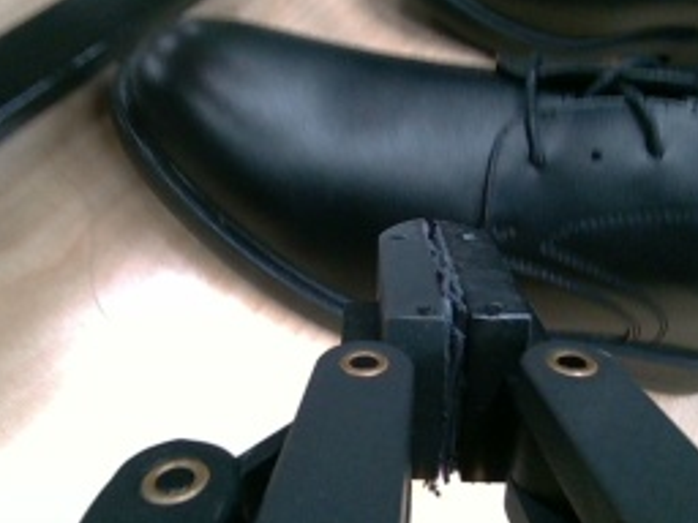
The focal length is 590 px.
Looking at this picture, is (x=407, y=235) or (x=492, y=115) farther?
(x=492, y=115)

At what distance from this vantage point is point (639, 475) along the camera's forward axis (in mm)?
55

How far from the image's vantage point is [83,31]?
0.233 metres

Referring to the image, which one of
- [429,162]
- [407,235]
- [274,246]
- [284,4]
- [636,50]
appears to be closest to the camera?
[407,235]

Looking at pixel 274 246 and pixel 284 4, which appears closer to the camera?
pixel 274 246

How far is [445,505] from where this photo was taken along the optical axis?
20.4 centimetres

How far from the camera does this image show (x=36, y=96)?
8.58 inches

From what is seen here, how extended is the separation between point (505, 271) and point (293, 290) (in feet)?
0.427

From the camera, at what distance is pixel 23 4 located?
0.240m

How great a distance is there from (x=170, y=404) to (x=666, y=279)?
16.3 cm

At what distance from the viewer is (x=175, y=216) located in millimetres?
220

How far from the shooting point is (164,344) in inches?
7.82

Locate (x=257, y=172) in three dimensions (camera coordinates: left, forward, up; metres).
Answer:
(0.029, 0.188, 0.028)

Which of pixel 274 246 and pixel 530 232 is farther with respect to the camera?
pixel 274 246

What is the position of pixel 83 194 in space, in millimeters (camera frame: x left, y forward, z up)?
(94, 213, 24)

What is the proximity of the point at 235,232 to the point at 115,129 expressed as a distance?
0.062 meters

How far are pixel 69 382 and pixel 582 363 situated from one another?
161mm

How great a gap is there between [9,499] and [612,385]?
0.168 metres

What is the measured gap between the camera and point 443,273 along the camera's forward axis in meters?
0.094

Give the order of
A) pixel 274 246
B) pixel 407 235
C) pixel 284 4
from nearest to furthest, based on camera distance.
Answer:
1. pixel 407 235
2. pixel 274 246
3. pixel 284 4

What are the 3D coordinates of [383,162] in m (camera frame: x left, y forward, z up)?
(-0.011, 0.183, 0.031)

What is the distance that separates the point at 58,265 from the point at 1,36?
9.2 cm

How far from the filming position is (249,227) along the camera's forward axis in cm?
20.7
